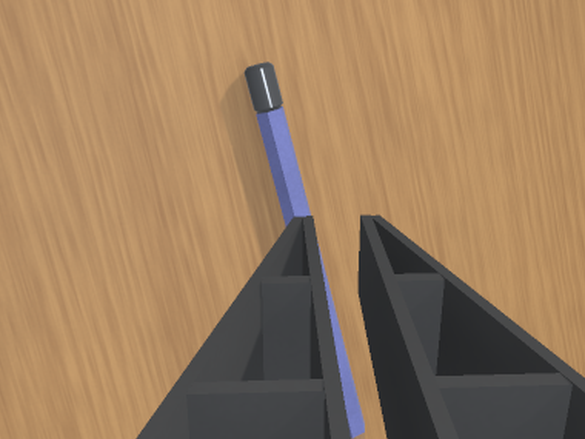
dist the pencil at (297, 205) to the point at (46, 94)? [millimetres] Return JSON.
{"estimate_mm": 67}
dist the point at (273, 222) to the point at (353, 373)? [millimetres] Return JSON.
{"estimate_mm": 52}
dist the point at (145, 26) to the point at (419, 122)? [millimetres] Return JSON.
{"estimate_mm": 83}
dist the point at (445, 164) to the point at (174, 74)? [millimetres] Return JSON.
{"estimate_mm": 85}
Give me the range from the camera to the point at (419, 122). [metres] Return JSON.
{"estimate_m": 0.19}
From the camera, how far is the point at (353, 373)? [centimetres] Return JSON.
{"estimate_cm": 20}
